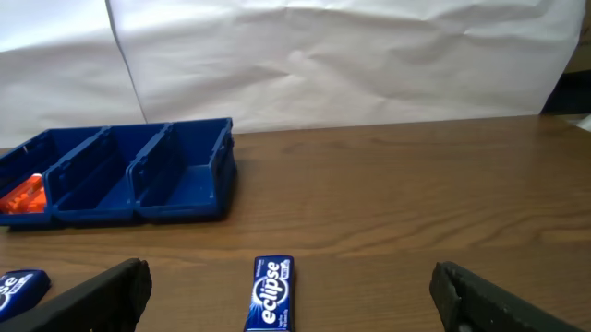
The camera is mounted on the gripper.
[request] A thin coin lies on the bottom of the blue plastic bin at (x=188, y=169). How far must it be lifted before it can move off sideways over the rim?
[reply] 79 mm
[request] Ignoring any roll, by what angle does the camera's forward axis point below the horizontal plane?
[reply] 31 degrees
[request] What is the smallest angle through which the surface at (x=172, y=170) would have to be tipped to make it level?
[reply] 90 degrees
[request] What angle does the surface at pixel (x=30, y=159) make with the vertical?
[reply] 5 degrees
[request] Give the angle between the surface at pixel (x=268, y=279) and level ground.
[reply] 0 degrees
